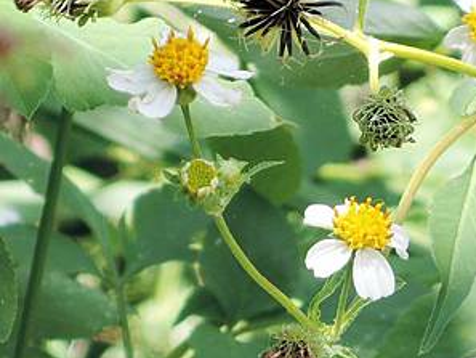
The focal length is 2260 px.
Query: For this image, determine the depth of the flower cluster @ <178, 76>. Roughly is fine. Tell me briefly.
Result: Depth: 356 millimetres.
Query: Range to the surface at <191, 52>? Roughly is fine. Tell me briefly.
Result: 357 millimetres, roughly.
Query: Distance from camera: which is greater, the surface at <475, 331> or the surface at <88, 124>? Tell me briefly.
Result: Farther: the surface at <88, 124>
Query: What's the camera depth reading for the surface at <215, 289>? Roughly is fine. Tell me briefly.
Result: Approximately 458 millimetres.
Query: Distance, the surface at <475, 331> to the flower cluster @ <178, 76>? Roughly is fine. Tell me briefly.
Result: Around 76 millimetres, point to point.
